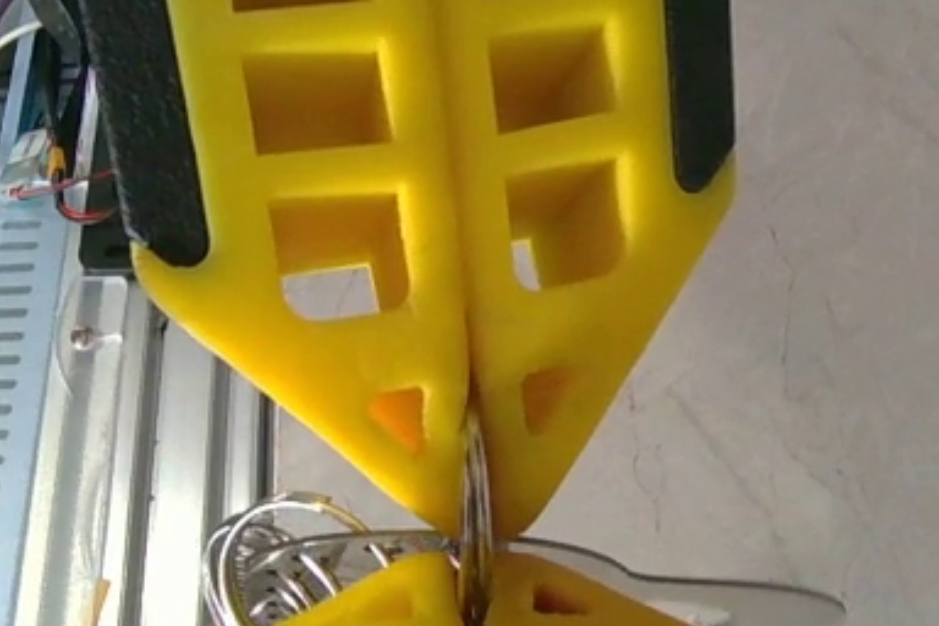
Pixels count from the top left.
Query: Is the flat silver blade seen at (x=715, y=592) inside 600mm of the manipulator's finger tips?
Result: yes
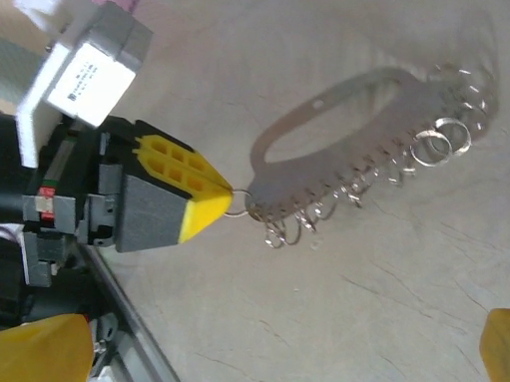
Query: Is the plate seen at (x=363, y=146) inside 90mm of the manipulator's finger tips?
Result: no
